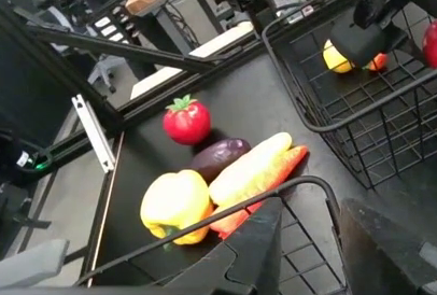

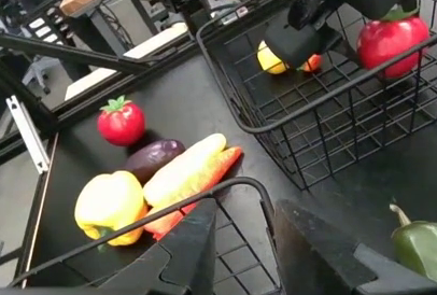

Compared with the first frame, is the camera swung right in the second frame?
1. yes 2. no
1.
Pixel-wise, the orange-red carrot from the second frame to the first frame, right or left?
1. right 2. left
1.
